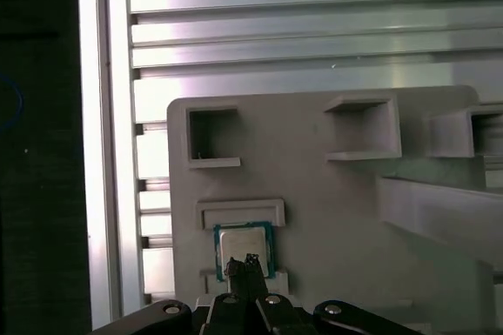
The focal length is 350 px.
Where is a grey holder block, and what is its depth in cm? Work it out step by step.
Pixel: (211, 213)
Edge pixels: (196, 216), (283, 212)
Span in the image = √((283 − 196)² + (216 − 212)²) = 87 px
Physical span ≈ 5.7 cm
Distance from the camera = focal length × physical span ÷ span in the image = 350 × 5.7 ÷ 87 = 22.9 cm
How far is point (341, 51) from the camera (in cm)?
24.7
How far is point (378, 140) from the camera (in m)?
0.216
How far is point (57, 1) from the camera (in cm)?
112.4
